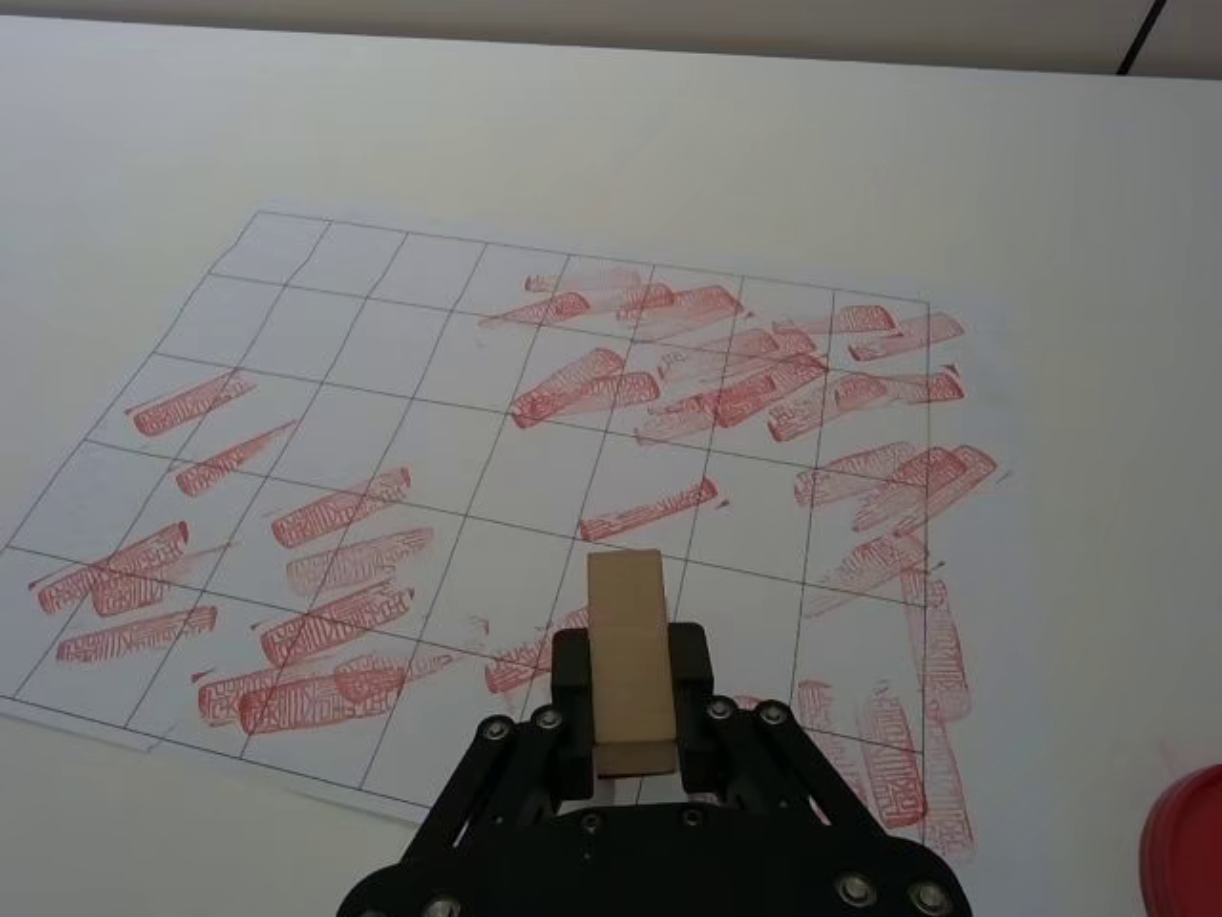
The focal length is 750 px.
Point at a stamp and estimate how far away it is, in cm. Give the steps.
Pixel: (604, 526)
Edge pixels: (582, 533), (717, 487)
Size in pixels = √((717 - 582)² + (533 - 487)²) = 143 px
True size ≈ 4.3 cm
Depth = focal length × true size / size in pixels = 750 × 4.3 / 143 = 22.6 cm
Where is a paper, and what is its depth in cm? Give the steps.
Pixel: (302, 558)
Edge pixels: (56, 473), (1027, 599)
Size in pixels = √((1027 - 56)² + (599 - 473)²) = 979 px
True size ≈ 29.4 cm
Depth = focal length × true size / size in pixels = 750 × 29.4 / 979 = 22.5 cm
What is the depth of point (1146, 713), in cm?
18.6
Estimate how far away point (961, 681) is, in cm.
19.2
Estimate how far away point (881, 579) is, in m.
0.208
